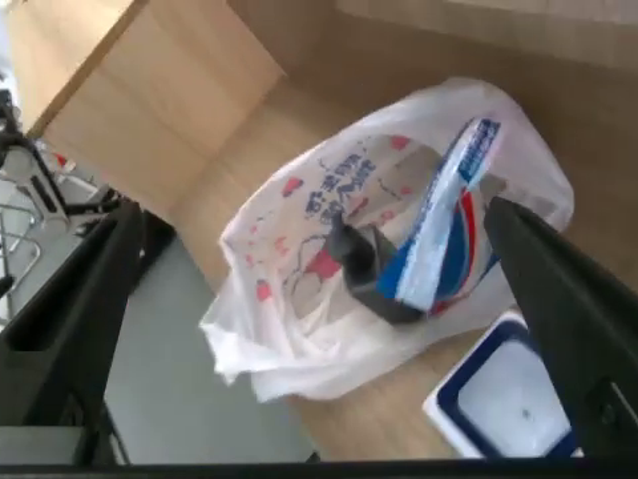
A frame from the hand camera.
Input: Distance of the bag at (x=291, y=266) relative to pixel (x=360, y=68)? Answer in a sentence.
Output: I get 30.9 centimeters.
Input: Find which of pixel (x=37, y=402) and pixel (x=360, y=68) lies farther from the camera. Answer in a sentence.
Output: Pixel (x=360, y=68) is further away.
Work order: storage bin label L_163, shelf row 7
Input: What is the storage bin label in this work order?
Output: The storage bin label is L_163.
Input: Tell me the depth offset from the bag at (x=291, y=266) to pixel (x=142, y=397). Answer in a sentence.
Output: Pixel (x=142, y=397) is farther by 106.9 centimeters.
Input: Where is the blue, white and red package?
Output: It is in the open white bag, next to a dark object.
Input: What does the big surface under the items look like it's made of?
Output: It looks like it's made of wood or a wood-like board.
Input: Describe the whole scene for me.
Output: Two dark gripper fingers reach in from the sides over a light brown surface. Between them is an open white plastic bag with red and blue printing, holding a dark object and a colorful package. A blue and white item lies at the lower right, and a grey floor and some metal items can be seen on the left.
